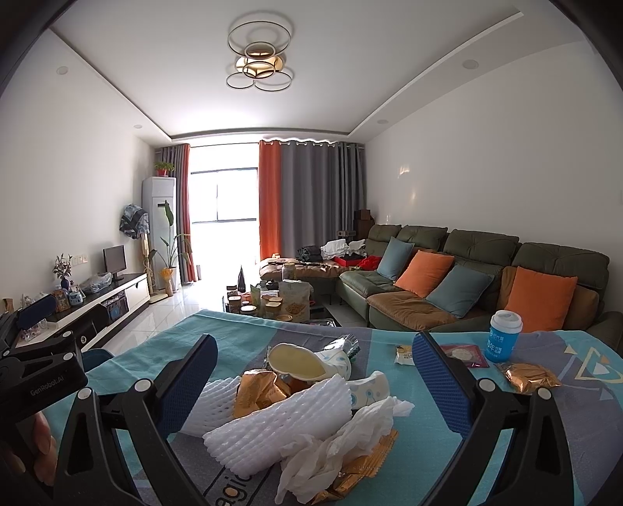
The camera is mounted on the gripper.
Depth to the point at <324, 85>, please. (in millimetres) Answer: 2075 millimetres.
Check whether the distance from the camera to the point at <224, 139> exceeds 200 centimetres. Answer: Yes.
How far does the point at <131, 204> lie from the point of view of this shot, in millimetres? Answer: 2531 millimetres.
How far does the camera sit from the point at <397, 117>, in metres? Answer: 2.61 metres.
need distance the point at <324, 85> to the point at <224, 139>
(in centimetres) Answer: 197 centimetres.
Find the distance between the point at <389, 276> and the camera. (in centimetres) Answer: 220 centimetres.
